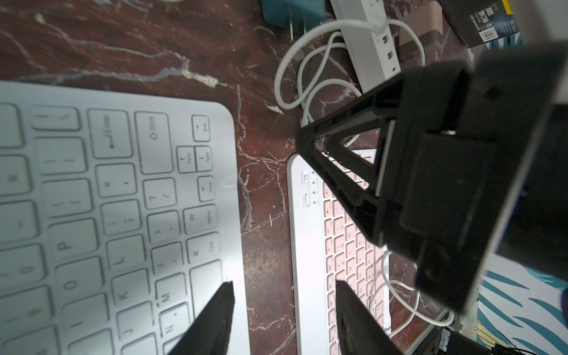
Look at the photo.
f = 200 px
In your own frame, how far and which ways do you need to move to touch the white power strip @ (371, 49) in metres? right by 0.079, up by 0.103, forward by 0.143
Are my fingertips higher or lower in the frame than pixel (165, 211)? lower
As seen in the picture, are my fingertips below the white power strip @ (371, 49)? yes
